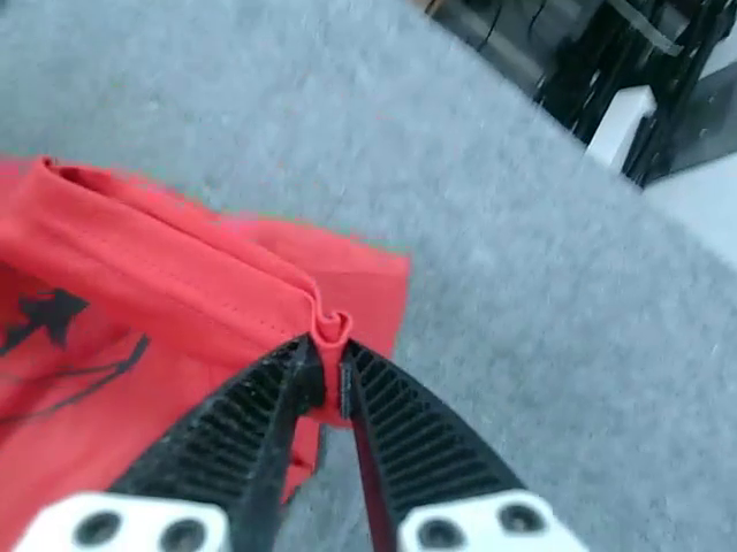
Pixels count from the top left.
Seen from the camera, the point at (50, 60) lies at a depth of 26 centimeters.
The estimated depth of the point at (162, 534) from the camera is 7 centimeters.
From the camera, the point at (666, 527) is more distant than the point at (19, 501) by 10 centimeters.
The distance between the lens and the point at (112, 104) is 26 centimeters.
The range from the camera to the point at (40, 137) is 25 centimeters.
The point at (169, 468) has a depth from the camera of 9 centimeters.
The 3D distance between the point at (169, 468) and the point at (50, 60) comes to 25 centimeters.
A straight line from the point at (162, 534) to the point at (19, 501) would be 18 centimeters long.
